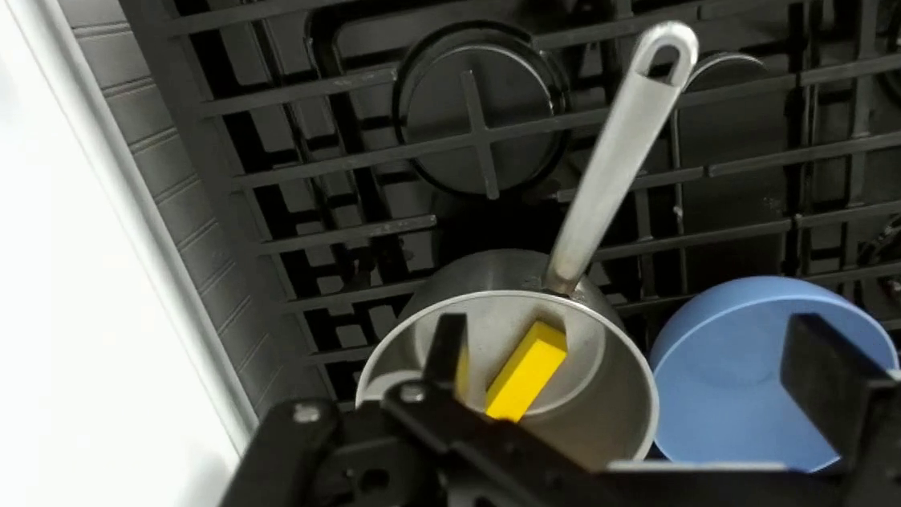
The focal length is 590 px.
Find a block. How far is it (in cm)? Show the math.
Position in the image: (529, 370)
Opposite edges: (507, 361), (544, 386)
Span in the image = √((544 - 507)² + (386 - 361)²) = 45 px
Physical span ≈ 3.4 cm
Depth = focal length · physical span / span in the image = 590 · 3.4 / 45 = 44.6 cm
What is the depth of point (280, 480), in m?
0.090
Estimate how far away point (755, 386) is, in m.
0.480
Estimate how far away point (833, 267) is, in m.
0.444
